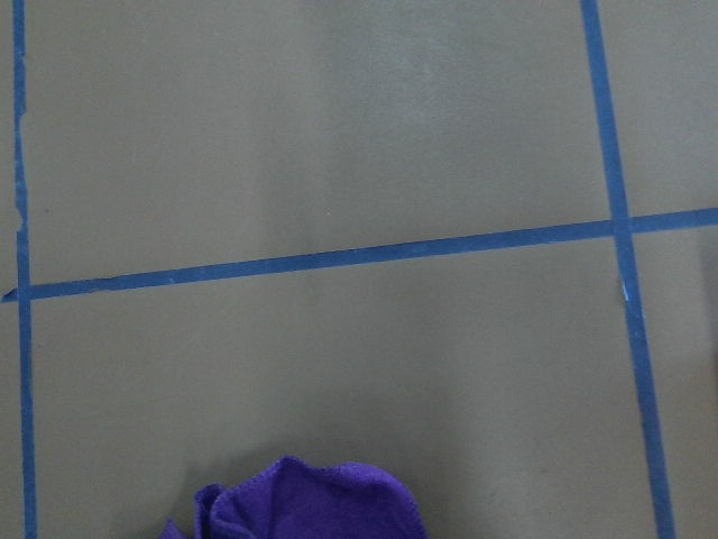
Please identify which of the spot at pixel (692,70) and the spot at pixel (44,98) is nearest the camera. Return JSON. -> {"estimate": "spot at pixel (692,70)"}
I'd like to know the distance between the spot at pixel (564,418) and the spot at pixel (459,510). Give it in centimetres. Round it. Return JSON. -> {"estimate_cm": 8}
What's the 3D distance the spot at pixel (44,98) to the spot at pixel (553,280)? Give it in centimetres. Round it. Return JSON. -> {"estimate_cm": 37}
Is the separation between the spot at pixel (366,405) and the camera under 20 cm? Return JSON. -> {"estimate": false}
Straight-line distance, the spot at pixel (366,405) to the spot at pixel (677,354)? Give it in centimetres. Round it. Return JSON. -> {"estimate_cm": 18}
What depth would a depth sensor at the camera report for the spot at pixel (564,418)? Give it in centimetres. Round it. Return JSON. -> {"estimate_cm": 31}
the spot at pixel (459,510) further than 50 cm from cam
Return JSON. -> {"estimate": false}
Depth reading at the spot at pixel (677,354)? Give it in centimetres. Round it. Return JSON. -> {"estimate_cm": 30}
